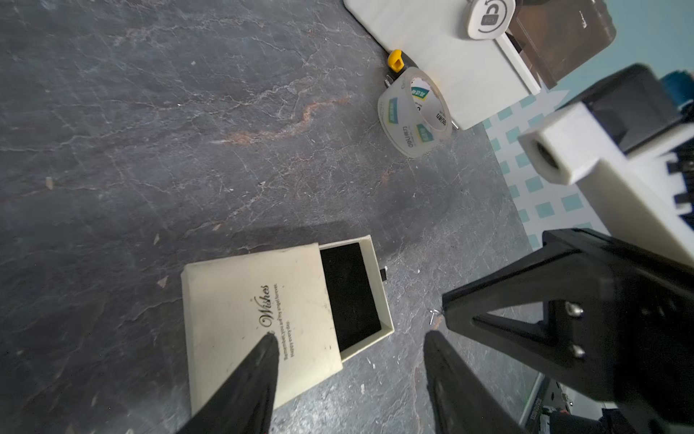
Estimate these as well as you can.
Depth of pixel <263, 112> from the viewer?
Somewhere near 21.9cm.
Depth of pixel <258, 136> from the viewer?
Somewhere near 20.9cm.
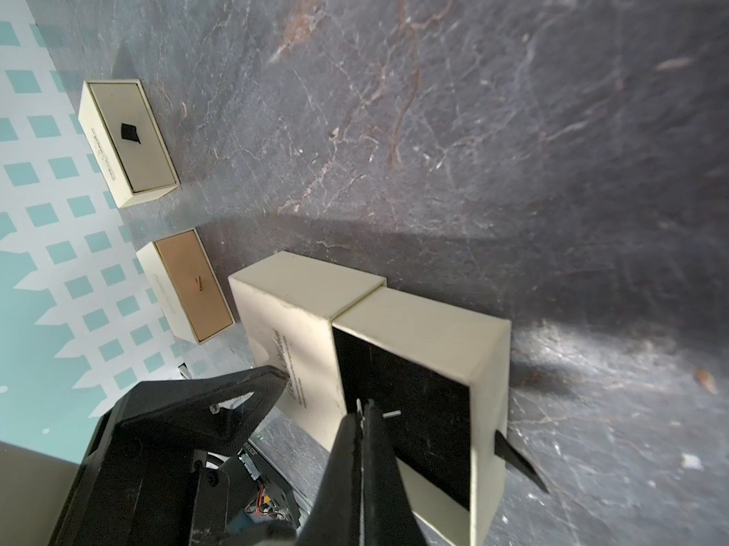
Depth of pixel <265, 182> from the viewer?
Somewhere near 17.0cm.
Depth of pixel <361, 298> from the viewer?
Somewhere near 12.4cm.
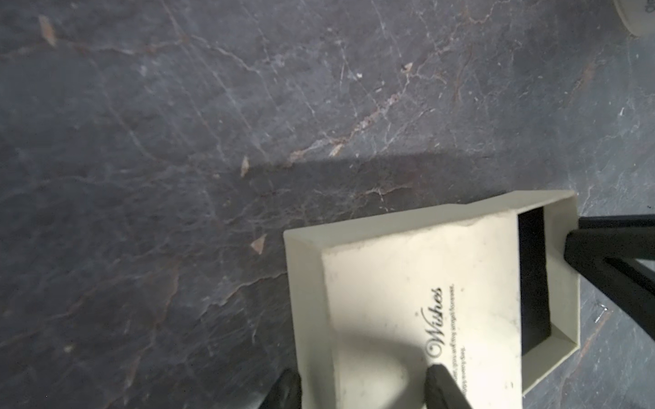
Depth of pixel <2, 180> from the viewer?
Somewhere near 8.1cm.
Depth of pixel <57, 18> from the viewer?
Somewhere near 8.5cm.
